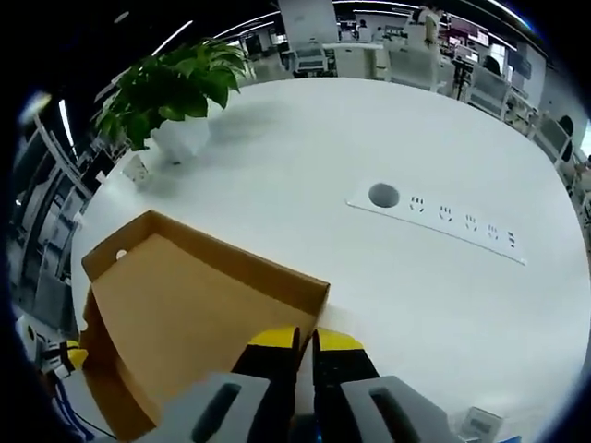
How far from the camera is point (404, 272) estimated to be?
0.596 feet

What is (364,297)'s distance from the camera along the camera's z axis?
0.584ft

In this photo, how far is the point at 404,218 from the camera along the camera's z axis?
8.38 inches

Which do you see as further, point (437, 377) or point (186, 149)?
point (186, 149)

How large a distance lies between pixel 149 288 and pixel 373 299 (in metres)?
0.264

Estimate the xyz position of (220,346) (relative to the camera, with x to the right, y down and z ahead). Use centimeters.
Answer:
(-7.8, 9.9, 14.4)

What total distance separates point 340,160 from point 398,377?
0.293m

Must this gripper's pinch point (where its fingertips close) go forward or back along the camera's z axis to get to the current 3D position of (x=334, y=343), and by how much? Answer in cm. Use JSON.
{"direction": "back", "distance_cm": 4.2}

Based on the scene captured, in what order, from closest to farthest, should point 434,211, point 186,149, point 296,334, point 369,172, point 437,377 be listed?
1. point 296,334
2. point 437,377
3. point 434,211
4. point 369,172
5. point 186,149

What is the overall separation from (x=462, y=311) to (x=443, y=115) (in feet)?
1.557

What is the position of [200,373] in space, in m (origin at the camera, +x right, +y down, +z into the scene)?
(-0.094, 0.121, 0.123)

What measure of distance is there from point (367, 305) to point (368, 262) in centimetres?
4.5

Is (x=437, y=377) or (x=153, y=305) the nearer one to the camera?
(x=437, y=377)

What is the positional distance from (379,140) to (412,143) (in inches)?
2.43

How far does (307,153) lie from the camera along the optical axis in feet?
0.998

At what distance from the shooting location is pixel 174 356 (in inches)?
5.16

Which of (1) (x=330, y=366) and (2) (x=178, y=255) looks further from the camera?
(2) (x=178, y=255)

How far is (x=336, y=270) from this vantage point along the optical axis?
197 mm

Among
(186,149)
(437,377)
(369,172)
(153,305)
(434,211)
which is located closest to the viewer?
(437,377)

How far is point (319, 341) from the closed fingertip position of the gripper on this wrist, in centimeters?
4.0

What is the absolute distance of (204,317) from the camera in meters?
0.162

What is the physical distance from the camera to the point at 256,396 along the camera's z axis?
0.047 meters

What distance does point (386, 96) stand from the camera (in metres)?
0.409

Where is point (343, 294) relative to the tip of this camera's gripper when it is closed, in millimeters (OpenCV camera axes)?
(26, 1, 56)

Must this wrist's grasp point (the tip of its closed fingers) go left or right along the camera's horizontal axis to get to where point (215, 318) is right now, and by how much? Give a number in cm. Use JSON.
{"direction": "left", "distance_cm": 9.9}

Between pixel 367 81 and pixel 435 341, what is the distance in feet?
2.464

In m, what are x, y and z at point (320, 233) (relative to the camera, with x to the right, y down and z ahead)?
(0.017, -0.005, 0.223)
